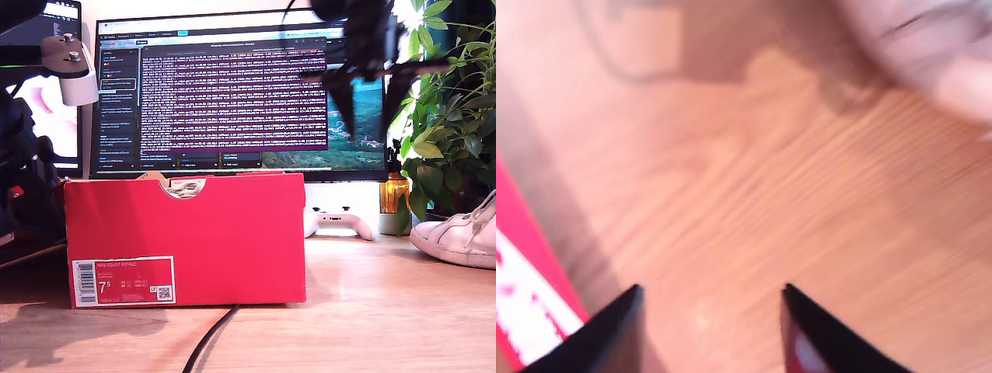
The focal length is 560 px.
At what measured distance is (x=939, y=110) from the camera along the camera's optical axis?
0.909ft

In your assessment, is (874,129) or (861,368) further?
(874,129)

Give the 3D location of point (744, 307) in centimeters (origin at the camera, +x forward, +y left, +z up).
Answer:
(29.3, 0.0, -6.3)

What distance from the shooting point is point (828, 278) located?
29.0 centimetres

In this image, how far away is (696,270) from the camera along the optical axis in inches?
11.44

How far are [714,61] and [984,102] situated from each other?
0.425ft

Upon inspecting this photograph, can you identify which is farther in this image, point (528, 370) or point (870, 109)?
point (870, 109)

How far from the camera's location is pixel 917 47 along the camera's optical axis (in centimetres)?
27.3

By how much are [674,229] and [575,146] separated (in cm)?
6.6

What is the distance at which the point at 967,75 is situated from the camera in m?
0.275

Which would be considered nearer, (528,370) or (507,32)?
(528,370)

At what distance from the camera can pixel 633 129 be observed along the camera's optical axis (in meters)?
0.281

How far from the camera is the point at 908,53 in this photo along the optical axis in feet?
0.898

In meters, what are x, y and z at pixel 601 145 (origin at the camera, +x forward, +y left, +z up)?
(0.283, 0.073, 0.021)

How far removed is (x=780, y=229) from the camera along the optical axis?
0.287 meters

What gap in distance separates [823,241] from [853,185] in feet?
0.104

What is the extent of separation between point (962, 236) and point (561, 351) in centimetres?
23.5

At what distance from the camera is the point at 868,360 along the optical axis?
96 mm

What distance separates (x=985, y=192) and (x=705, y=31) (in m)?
0.157

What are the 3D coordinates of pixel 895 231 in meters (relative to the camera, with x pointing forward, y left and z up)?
(0.286, -0.075, -0.022)
